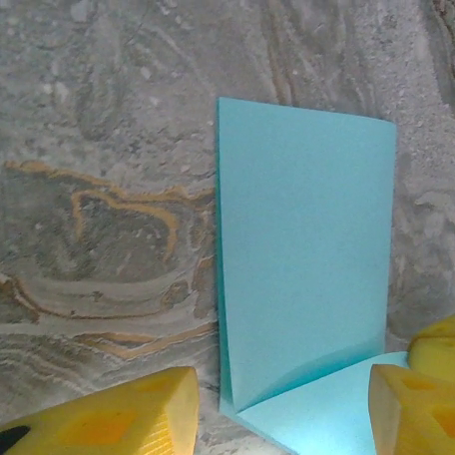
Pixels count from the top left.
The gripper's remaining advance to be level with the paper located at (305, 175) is 7 centimetres.
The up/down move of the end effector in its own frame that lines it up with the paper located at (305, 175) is 3 centimetres up.
